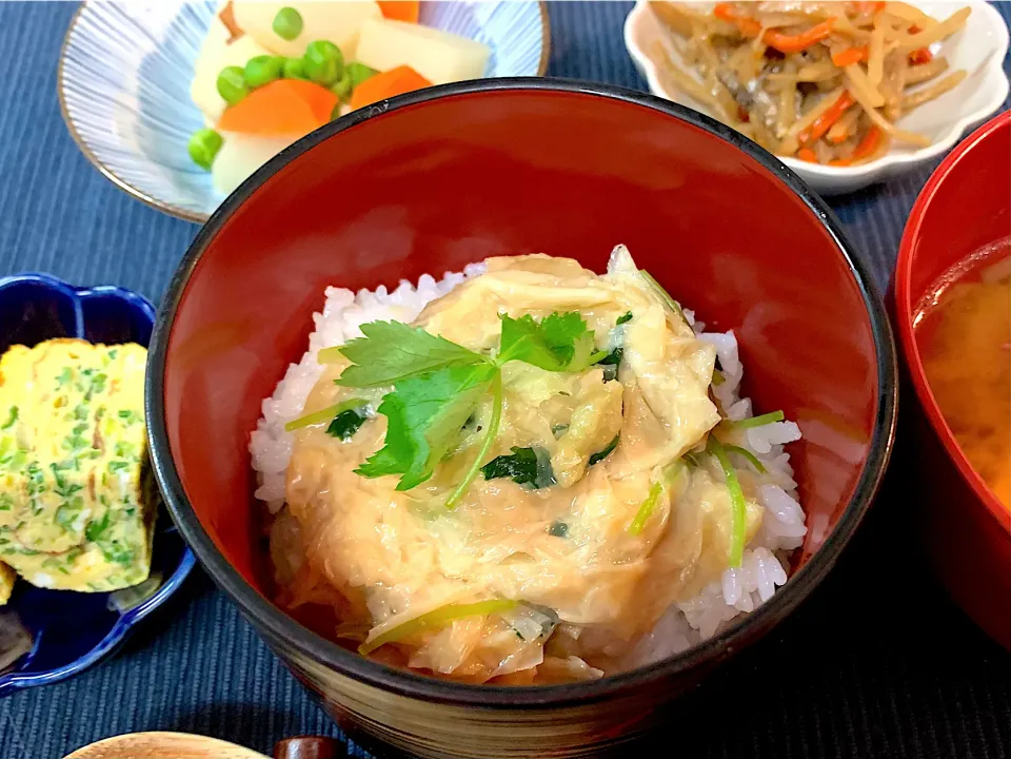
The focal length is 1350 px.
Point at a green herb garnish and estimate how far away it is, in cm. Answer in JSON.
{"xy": [450, 387], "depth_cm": 23.8}
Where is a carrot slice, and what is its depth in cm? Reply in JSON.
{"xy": [280, 109], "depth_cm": 35.3}
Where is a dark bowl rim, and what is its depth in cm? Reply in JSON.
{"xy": [524, 694], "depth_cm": 19.3}
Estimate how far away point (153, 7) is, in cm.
37.9
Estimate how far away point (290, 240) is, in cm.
26.1
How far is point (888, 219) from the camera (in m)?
0.336
